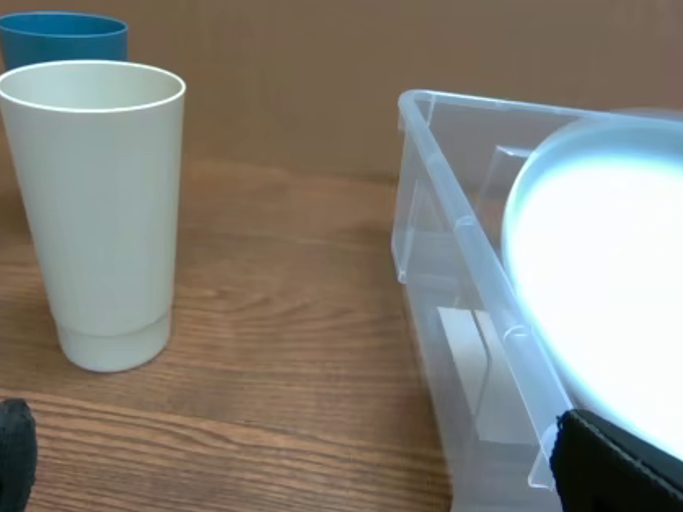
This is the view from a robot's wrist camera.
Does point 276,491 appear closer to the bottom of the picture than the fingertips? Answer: yes
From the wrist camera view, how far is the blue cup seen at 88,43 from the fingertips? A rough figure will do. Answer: 0.34m
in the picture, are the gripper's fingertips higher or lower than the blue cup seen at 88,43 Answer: lower
